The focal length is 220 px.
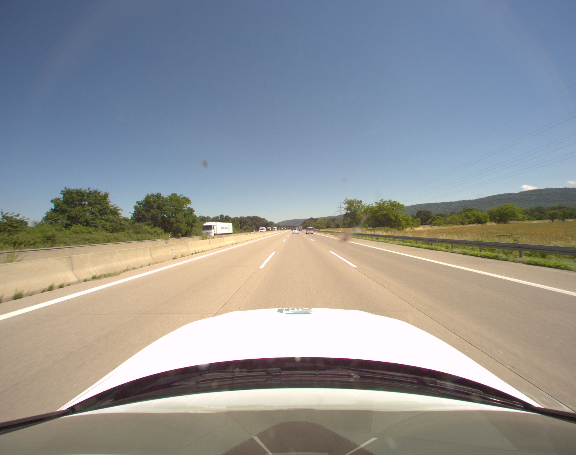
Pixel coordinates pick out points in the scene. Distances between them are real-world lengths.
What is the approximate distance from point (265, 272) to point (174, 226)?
5587 centimetres

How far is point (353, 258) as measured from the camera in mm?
10767

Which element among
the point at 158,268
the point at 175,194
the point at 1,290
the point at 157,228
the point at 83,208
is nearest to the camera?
the point at 1,290

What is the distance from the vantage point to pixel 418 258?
10417mm

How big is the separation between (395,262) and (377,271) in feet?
7.56

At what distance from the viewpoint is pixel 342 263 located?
9.23m

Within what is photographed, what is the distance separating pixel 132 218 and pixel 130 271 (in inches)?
2276

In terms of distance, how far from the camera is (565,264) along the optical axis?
24.4ft

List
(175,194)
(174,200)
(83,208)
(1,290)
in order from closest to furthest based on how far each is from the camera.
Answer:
(1,290) → (83,208) → (174,200) → (175,194)

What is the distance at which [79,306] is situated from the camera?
446cm

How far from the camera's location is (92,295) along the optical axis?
17.0 feet

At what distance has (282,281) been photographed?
621 cm

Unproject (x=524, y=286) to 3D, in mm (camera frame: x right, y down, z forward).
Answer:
(5769, 1477, 5358)

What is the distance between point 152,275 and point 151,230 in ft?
168

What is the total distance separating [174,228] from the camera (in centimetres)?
5473

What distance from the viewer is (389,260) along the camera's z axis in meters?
9.89

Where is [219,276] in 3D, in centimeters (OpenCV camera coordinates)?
(-232, 161, 694)

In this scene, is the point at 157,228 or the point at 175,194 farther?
the point at 175,194

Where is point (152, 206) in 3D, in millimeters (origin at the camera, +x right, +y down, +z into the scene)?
(-35345, -5027, 54528)

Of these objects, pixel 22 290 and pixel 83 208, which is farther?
pixel 83 208

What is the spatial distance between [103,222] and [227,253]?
132 ft

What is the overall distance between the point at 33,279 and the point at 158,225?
5664 centimetres

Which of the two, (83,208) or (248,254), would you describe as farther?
(83,208)
